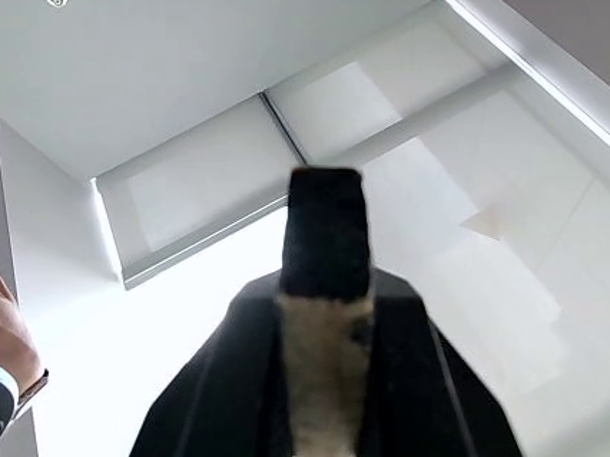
point column 421, row 335 depth (from camera) (millimetres) = 67
point column 490, row 407 depth (from camera) (millimetres) = 59
point column 278, row 384 depth (from camera) (millimetres) = 69
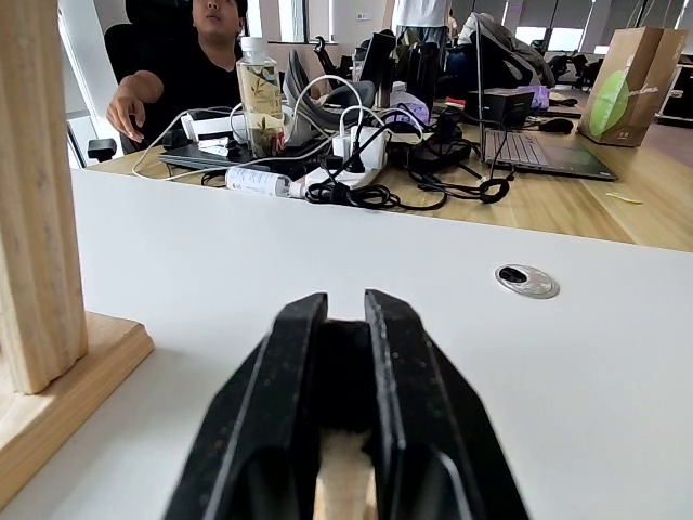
point column 578, row 381 depth (from camera) (millimetres) = 237
point column 195, row 129 depth (from camera) (millimetres) = 702
point column 468, row 153 depth (from camera) (millimetres) = 771
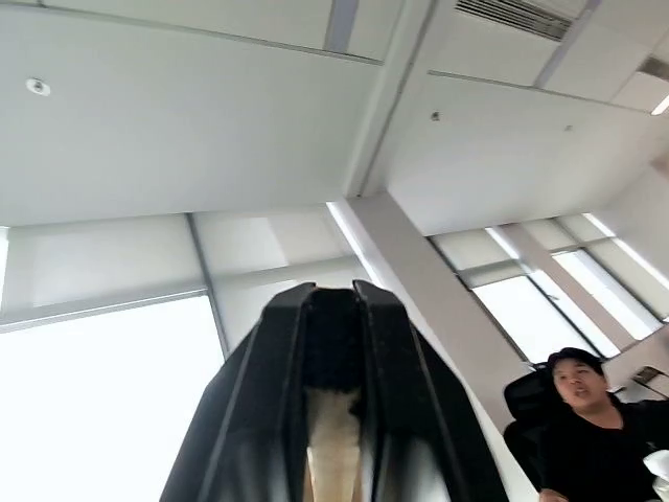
point column 329, row 316 depth (from camera) (millimetres) = 82
point column 308, row 369 depth (from camera) (millimetres) = 73
point column 339, row 468 depth (from camera) (millimetres) = 84
